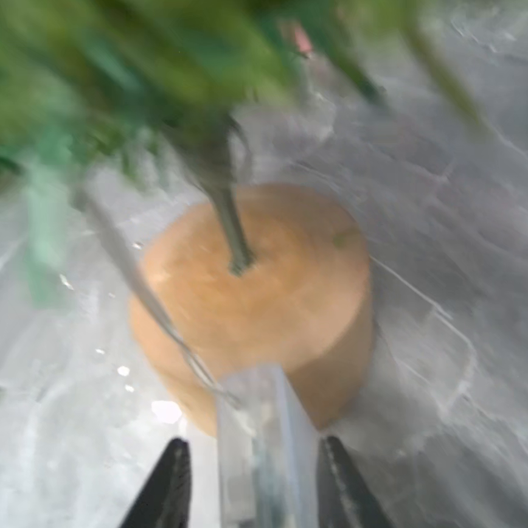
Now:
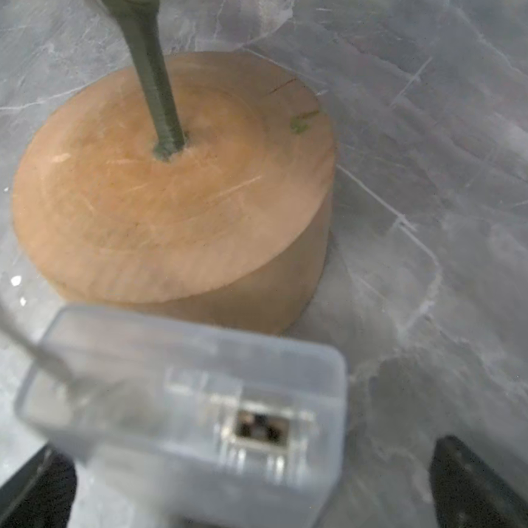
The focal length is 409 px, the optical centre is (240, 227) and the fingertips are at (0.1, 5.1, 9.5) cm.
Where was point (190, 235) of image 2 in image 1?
[260, 334]
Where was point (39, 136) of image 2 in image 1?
[143, 259]
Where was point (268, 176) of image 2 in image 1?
[317, 285]
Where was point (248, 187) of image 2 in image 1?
[302, 294]
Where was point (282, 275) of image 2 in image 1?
[333, 365]
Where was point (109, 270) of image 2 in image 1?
[203, 364]
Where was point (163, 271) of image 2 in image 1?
[242, 364]
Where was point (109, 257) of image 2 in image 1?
[202, 354]
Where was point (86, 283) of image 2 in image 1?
[187, 374]
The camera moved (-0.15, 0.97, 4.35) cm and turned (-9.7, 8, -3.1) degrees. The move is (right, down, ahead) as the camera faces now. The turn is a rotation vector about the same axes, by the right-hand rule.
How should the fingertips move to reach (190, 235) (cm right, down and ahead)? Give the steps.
Match in image 1: (260, 334)
Lens distortion: small, but non-square pixels can throw off triangulation
Depth: about 11.9 cm
Right of the camera = (x - centre x) * depth / focal length = (190 - 240) * 11.9 / 409 = -1.5 cm
Down from the camera = (y - centre y) * depth / focal length = (235 - 227) * 11.9 / 409 = 0.2 cm
Offset = (right, down, depth) - fingertips = (-1.5, 0.2, 11.9) - (0.1, 5.1, 9.5) = (-1.6, -4.9, 2.4) cm
Between the fingers? no
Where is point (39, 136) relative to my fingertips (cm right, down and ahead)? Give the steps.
Match in image 1: (143, 259)
Lens distortion: small, but non-square pixels can throw off triangulation
Depth: about 14.9 cm
Right of the camera: about -7.4 cm
Down from the camera: about -3.1 cm
Offset = (right, down, depth) - fingertips = (-7.4, -3.1, 14.9) - (0.1, 5.1, 9.5) = (-7.5, -8.2, 5.4) cm
Between the fingers? no
